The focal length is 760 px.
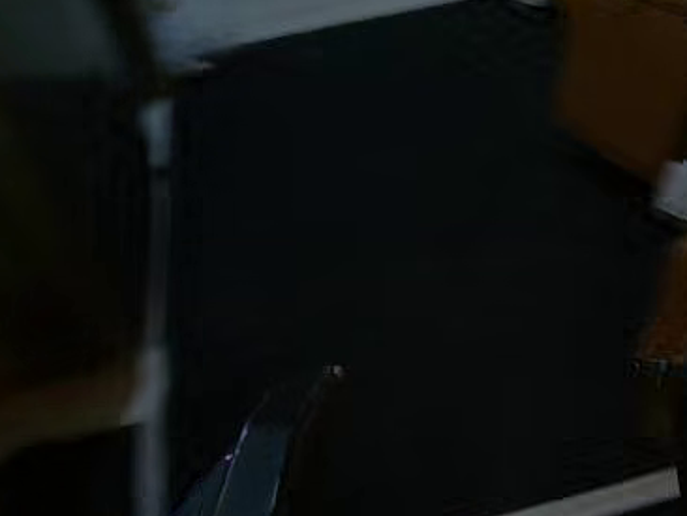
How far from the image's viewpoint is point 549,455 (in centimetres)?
82.5

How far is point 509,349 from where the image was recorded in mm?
933

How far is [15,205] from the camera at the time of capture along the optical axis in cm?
90.1

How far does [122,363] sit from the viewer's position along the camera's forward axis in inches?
40.19

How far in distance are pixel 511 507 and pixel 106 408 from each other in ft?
1.712

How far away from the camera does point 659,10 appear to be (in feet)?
3.022

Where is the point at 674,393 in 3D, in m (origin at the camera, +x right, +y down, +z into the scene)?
(0.046, 0.019, 0.100)

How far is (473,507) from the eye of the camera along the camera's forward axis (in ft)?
2.637

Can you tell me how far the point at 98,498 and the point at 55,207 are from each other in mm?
338

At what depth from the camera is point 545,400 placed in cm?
87.4

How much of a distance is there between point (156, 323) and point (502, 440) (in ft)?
1.665

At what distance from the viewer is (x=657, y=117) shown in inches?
37.79

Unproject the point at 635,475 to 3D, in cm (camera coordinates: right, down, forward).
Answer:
(31.5, 23.7, 78.6)

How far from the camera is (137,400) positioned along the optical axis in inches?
39.34

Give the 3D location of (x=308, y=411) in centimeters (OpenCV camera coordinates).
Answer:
(-0.4, 1.9, 9.3)

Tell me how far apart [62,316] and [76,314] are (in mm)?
16
